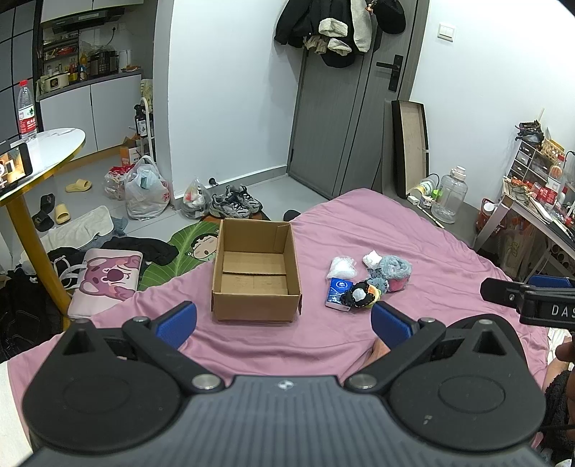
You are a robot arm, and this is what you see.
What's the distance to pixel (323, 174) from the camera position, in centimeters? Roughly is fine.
Roughly 175cm.
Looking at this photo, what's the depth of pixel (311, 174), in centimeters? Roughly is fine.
Roughly 184cm.
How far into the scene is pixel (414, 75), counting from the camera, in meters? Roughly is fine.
Roughly 1.04m.
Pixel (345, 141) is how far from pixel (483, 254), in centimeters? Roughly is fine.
Roughly 102cm.
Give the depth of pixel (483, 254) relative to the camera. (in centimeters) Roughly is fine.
Roughly 102cm.
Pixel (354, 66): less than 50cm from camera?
No.
